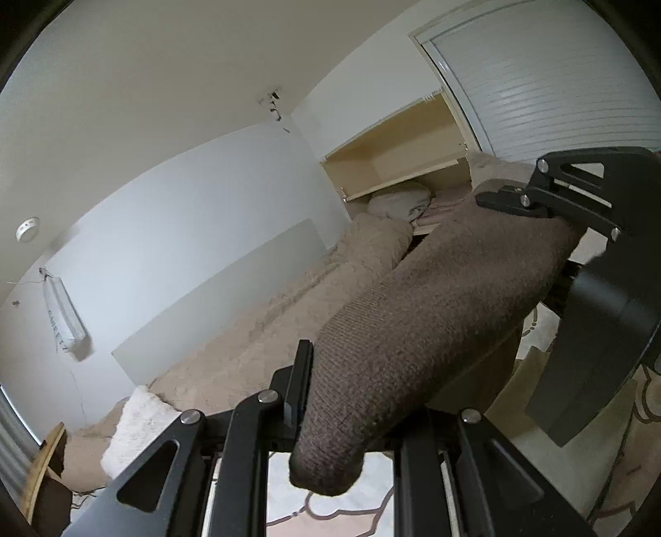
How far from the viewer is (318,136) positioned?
3.794ft

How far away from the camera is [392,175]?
53.99 inches

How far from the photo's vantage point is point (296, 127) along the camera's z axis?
1.200 meters

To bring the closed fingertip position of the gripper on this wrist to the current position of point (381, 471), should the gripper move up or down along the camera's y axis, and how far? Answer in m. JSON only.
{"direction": "down", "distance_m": 0.338}

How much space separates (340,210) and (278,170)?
406 millimetres

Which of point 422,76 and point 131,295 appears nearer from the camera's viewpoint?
point 422,76

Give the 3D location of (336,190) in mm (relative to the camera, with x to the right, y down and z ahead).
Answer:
(50, -505, 1339)

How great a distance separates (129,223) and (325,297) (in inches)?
35.13

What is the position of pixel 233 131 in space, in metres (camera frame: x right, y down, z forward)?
(-0.461, -0.733, 1.019)

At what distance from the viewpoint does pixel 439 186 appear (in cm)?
118.5

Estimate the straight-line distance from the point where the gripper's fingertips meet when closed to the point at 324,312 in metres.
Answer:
0.806

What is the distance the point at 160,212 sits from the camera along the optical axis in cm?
87.2

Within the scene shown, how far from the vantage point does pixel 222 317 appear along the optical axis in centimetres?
103.3

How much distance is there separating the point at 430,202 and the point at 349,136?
1.658 ft

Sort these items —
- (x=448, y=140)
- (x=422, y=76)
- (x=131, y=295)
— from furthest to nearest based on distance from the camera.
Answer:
1. (x=448, y=140)
2. (x=131, y=295)
3. (x=422, y=76)

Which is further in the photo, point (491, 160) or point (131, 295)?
point (131, 295)

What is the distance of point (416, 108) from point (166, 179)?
1.066 meters

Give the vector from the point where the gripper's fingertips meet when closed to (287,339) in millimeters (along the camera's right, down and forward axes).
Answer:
(-141, 167, 734)

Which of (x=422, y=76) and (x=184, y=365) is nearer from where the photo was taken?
(x=422, y=76)

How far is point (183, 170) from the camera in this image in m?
0.911

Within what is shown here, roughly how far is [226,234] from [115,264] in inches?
20.58

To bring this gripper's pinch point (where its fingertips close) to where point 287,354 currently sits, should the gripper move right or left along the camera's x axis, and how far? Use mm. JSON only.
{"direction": "left", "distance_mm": 137}

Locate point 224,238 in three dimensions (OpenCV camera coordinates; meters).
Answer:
(-0.449, -0.190, 1.034)

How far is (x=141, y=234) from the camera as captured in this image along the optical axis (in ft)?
2.727

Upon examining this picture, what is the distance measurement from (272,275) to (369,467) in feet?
3.009

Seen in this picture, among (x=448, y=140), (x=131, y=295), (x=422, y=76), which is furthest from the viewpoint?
(x=448, y=140)

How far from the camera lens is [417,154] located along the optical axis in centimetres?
115.2
